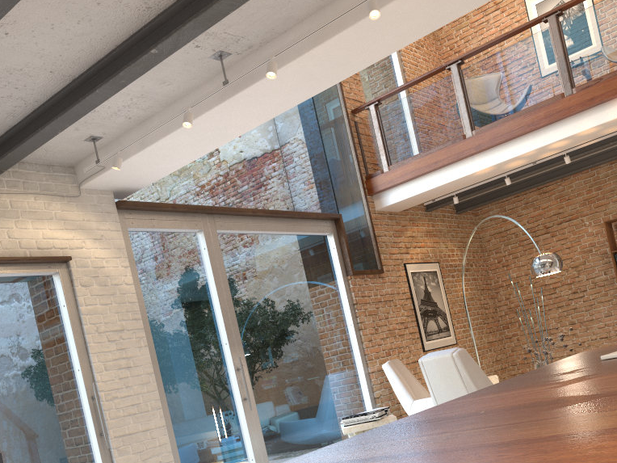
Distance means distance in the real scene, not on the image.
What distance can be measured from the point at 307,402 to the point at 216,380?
4.03ft

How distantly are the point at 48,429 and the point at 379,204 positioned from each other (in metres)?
5.16

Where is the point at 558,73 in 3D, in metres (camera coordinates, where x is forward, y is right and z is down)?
(7.61, 2.60, -1.61)

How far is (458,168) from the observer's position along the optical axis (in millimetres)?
8331

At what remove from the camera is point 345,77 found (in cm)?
481

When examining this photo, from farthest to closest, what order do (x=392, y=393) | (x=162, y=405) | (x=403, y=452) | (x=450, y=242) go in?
(x=450, y=242) > (x=392, y=393) > (x=162, y=405) > (x=403, y=452)

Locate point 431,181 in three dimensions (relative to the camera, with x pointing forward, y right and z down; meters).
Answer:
(8.55, 1.46, -0.58)

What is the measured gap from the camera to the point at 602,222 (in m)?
10.0

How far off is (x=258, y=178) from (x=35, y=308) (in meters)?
3.66

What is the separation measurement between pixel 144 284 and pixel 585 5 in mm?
7639

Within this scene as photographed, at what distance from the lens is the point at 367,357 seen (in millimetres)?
8024

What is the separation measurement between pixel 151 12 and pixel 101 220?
2316mm

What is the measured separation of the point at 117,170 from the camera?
18.4 ft

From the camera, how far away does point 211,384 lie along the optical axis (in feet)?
20.6

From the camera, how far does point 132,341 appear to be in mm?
5687

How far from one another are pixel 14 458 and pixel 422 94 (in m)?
6.00

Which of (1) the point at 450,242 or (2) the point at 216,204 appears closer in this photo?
(2) the point at 216,204

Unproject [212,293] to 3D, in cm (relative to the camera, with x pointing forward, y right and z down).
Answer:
(663, -89, 58)

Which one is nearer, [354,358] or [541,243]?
[354,358]

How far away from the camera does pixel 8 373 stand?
4.95m

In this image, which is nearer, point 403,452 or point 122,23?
point 403,452

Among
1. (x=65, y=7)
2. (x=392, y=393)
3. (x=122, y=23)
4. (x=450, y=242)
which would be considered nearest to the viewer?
(x=65, y=7)

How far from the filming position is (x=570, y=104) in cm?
744
